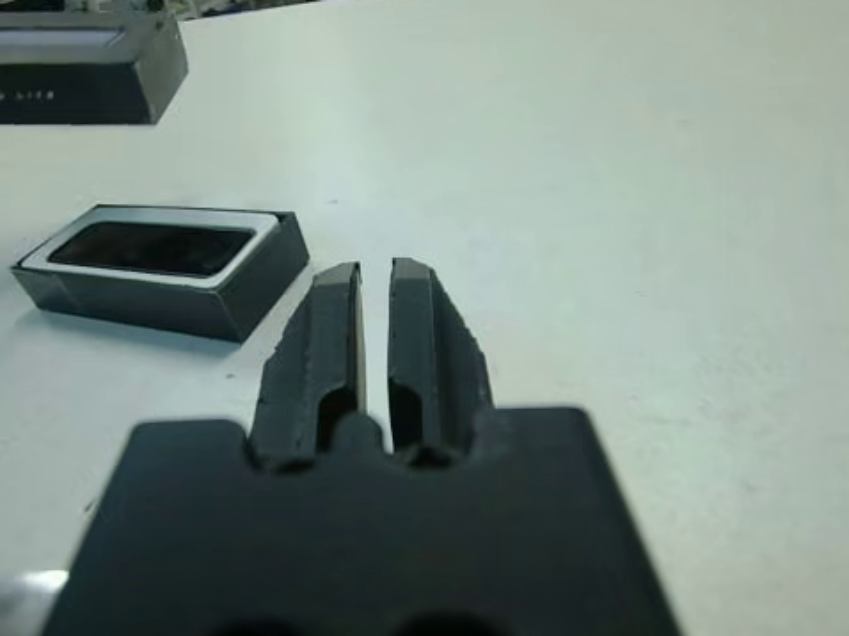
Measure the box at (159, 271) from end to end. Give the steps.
Real span ≈ 10.7 cm
Endpoints: (17, 264), (295, 278)
Span in pixels = √((295 - 17)² + (278 - 264)²) = 278 px
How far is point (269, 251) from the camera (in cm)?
18.1
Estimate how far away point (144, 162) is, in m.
0.338
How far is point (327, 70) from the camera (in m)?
0.421
